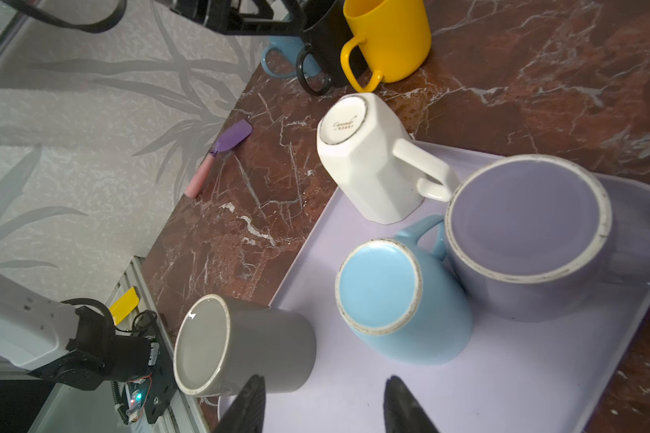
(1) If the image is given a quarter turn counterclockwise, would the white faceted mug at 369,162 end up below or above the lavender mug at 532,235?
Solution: below
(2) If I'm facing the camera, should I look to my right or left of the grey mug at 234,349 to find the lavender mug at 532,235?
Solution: left
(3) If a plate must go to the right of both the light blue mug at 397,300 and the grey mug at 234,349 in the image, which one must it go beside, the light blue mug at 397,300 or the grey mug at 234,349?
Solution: the light blue mug
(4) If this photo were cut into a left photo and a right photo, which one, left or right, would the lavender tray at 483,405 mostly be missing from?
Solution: left
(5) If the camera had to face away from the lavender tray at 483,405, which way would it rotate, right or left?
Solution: left
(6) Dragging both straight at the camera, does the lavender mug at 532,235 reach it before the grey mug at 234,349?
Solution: yes
